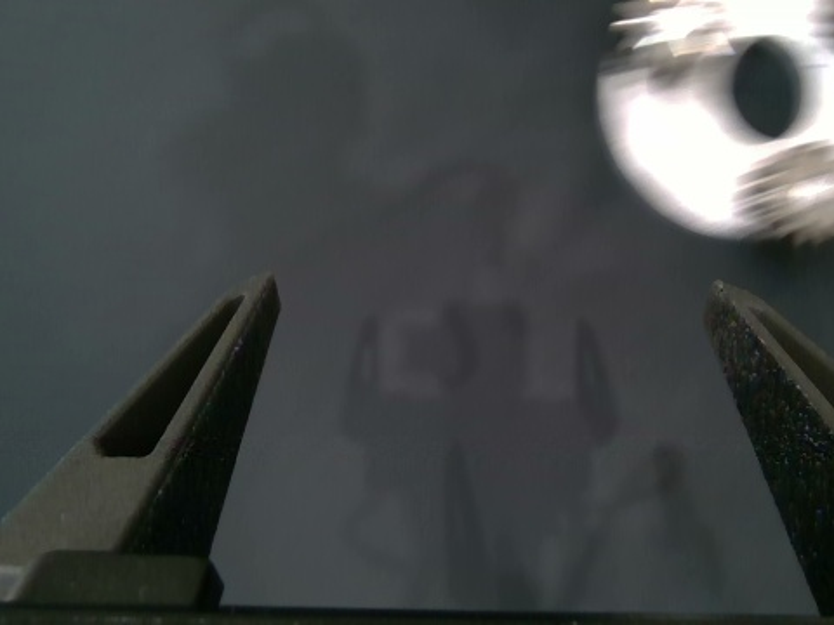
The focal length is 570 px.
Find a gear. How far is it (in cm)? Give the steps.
Pixel: (805, 202)
Edges: (782, 151), (821, 242)
Size in the image = √((821 − 782)² + (242 − 151)²) = 99 px
Real size ≈ 4.8 cm
Distance from the camera = focal length × real size ÷ size in the image = 570 × 4.8 ÷ 99 = 27.6 cm
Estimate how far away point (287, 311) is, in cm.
27.1
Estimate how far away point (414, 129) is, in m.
0.268
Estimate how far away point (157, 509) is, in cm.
7.1
